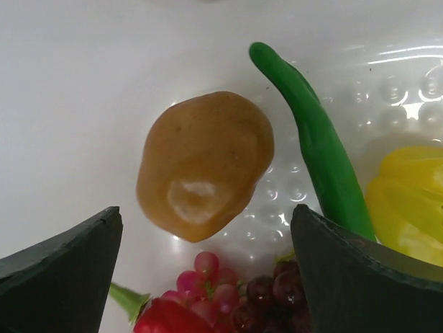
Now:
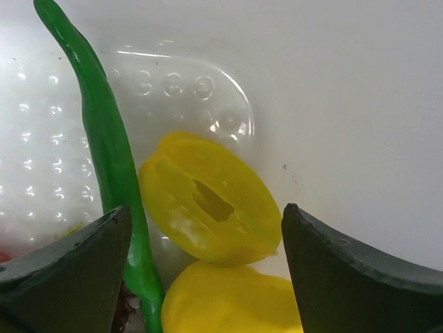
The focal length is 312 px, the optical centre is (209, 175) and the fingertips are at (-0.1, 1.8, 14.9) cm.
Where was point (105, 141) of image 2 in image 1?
[329, 174]
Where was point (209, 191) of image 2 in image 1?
out of view
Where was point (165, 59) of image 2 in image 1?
[382, 63]
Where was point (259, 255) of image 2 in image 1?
out of view
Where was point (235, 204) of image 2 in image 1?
out of view
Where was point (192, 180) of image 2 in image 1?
[440, 207]
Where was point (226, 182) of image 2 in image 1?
out of view
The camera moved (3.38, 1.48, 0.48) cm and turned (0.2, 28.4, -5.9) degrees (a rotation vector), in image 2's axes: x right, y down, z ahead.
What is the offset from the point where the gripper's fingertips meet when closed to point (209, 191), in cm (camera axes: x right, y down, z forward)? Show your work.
Match in image 1: out of view, so can't triangulate
Depth: about 15.9 cm
Right of the camera = (x - centre x) * depth / focal length = (209 - 209) * 15.9 / 312 = 0.0 cm
Down from the camera = (y - centre y) * depth / focal length = (191 - 175) * 15.9 / 312 = 0.8 cm
From the fingertips = (right, down, depth) - fingertips = (0.0, 0.8, 15.9) - (-0.1, 1.8, 14.9) = (0.1, -1.0, 1.0) cm
Between the fingers? maybe
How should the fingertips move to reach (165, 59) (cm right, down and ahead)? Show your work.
Match in image 1: (382, 63)
Lens distortion: small
Without the rotation = (382, 63) rotated by (-0.2, -28.4, 5.9) degrees = (221, 87)
Parallax in x = 221 - 165 = 56 px
Pixels from centre = 221 - 209 = 12 px
Depth = (focal length * move right - pixels from centre * move ahead) / parallax = (312 * 3.38 - 12 * 0.48) / 56 = (1054.56 - 5.76) / 56 = 1048.8 / 56 = 18.7 cm
Right of the camera = (x - centre x) * depth / focal length = (165 - 209) * 18.7 / 312 = -2.6 cm
Down from the camera = (y - centre y) * depth / focal length = (59 - 175) * 18.7 / 312 = -7.0 cm
From the fingertips = (right, down, depth) - fingertips = (-2.6, -7.0, 18.7) - (-0.1, 1.8, 14.9) = (-2.5, -8.8, 3.8) cm
Between the fingers? no
